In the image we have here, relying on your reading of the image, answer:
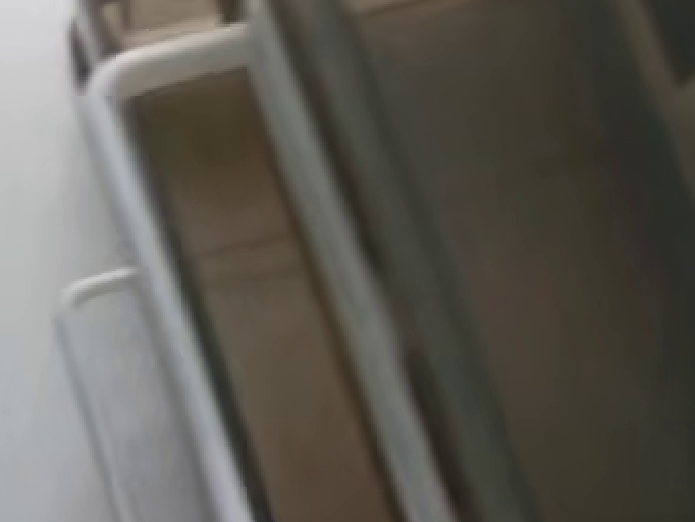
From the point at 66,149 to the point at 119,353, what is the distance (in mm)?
81

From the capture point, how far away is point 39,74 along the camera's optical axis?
46.4 cm

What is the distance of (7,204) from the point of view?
45.0 centimetres

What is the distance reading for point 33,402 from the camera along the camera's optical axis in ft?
1.429

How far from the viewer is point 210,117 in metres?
0.454

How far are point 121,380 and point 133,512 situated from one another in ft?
0.154

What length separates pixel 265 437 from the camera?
428mm

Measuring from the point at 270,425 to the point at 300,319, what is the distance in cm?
4.0

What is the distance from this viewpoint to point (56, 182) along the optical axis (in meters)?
0.456

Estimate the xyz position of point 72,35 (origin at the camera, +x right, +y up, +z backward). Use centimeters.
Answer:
(-10.4, 8.5, -46.7)

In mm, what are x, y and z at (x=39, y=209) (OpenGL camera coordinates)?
(-113, 19, -453)

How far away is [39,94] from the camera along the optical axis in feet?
1.516

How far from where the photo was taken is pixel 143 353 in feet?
1.439

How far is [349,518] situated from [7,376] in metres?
0.132

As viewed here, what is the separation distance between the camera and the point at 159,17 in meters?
0.453

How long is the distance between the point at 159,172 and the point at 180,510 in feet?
0.397

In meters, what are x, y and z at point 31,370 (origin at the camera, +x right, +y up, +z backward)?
(-0.113, -0.039, -0.438)
